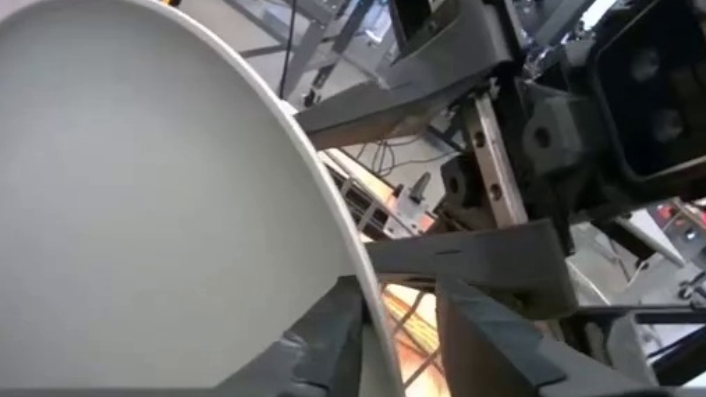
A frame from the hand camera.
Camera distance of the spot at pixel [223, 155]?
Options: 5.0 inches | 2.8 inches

5.0 inches

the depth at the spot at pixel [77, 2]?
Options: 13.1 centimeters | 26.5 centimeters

13.1 centimeters

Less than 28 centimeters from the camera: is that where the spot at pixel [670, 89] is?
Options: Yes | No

Yes

